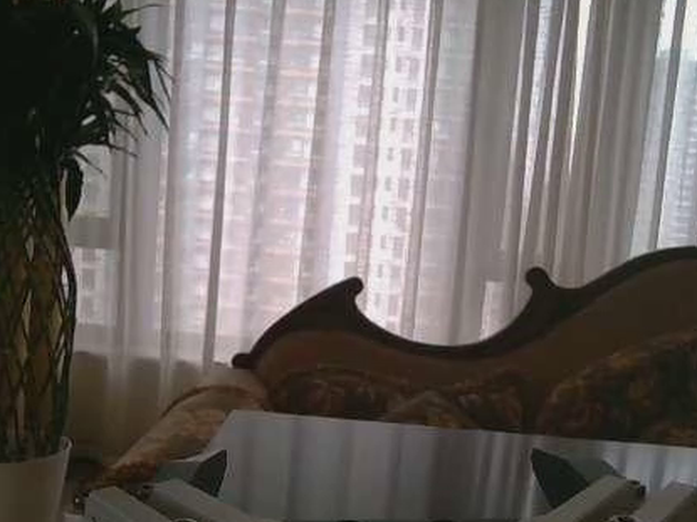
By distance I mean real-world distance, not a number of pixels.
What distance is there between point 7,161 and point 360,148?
4.031ft

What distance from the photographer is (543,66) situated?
255.8 cm

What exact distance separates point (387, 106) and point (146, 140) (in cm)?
91.7

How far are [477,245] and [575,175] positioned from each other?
0.461 m

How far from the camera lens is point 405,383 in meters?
1.792

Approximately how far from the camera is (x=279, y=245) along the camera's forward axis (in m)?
2.539

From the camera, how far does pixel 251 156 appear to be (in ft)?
8.301

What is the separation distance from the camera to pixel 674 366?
5.653ft

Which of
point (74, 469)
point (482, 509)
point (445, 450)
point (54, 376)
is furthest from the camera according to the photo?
point (74, 469)

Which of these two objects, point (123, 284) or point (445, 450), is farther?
point (123, 284)

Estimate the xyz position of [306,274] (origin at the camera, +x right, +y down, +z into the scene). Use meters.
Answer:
(-0.163, 0.053, 2.544)

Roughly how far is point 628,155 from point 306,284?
1337 millimetres

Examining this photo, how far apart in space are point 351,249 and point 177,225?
671 mm

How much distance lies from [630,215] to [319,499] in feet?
7.841

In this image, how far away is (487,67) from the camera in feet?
8.338

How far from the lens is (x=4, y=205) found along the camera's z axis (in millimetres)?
1800

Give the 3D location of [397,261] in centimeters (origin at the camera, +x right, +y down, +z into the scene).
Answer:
(18.5, 0.1, 255.2)

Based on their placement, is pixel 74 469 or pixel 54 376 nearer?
pixel 54 376

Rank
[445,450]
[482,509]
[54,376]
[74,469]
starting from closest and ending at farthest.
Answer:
[482,509], [445,450], [54,376], [74,469]

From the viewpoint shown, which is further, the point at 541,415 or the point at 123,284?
the point at 123,284

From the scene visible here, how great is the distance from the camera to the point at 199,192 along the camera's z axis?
253.1 cm

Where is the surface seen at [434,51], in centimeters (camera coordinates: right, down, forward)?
(31.8, -78.2, 253.2)

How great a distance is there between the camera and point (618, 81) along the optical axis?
8.446 ft
